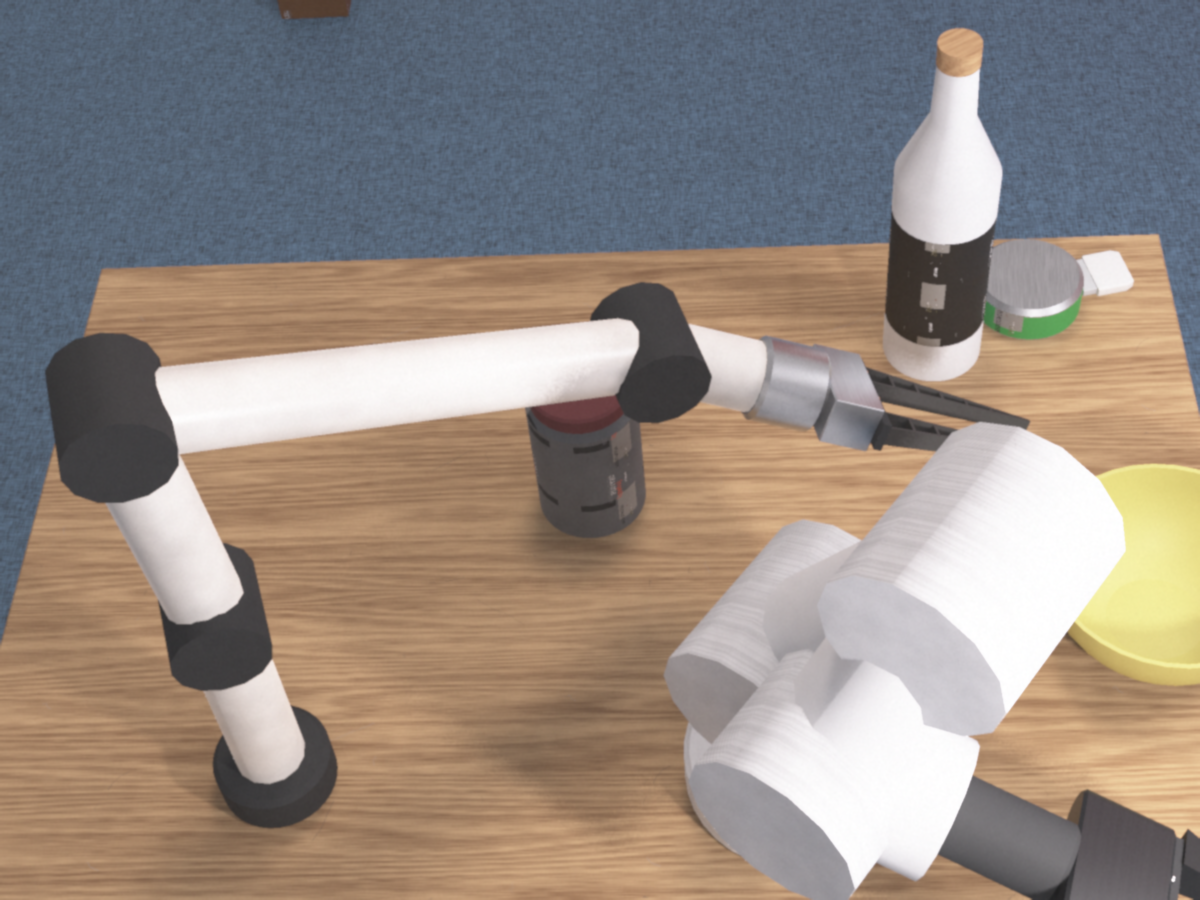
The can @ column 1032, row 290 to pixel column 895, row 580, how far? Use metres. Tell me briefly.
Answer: Estimated: 0.63 m.
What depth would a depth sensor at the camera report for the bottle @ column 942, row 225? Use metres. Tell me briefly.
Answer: The camera is 1.33 m from the bottle @ column 942, row 225.
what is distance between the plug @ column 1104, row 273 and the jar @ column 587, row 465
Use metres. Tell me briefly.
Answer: It comes to 0.48 m.
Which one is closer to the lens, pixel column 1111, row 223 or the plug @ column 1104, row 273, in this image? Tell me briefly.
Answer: The plug @ column 1104, row 273.
